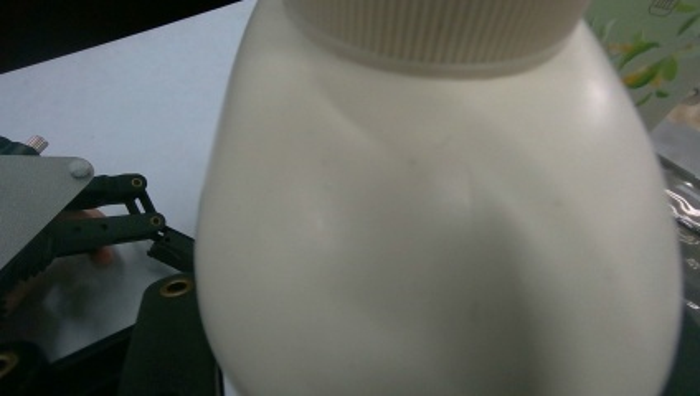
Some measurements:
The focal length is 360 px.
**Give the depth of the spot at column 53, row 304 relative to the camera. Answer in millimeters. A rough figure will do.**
Around 205 mm.

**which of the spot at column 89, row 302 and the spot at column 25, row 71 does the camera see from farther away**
The spot at column 25, row 71.

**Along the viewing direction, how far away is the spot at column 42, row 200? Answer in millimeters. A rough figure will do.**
Around 110 mm.

